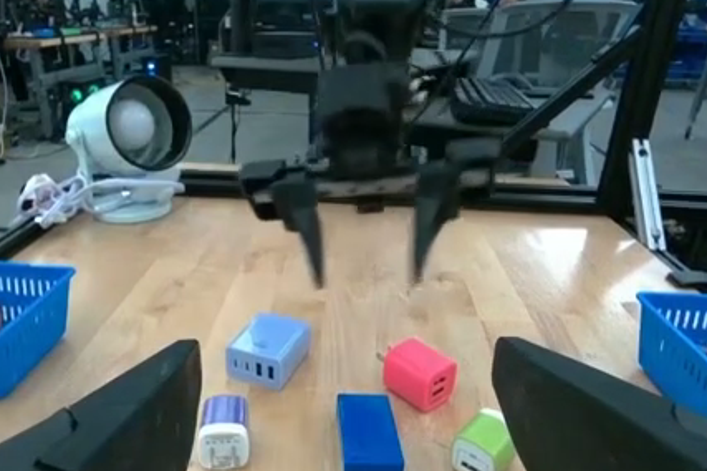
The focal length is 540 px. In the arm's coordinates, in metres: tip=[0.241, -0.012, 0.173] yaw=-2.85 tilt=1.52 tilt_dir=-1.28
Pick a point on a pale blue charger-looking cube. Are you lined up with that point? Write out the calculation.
Pale blue charger-looking cube: pixel (270, 352)
Going straight down, the gripper lands: below the picture
Error right in the picture ≈ -0.025 m
Error up in the picture ≈ 0.237 m
Picture right, in the arm's axes = (cos(yaw), sin(yaw)) = (cos(-2.85), sin(-2.85)) = (-0.958, -0.287)
Picture up, in the arm's axes = (-sin(yaw), cos(yaw)) = (0.287, -0.958)
Move = error right × picture right + error up × picture up = -0.025 × (-0.958, -0.287) + 0.237 × (0.287, -0.958) = (0.092, -0.220) m
Goal = tip + move = (0.241, -0.012) + (0.092, -0.220) = (0.333, -0.232) m
Length of the move = √(0.092² + (-0.220)²) = 0.238 m
Lined up (within 0.02 m)? 0.238 ≥ 0.02, so no
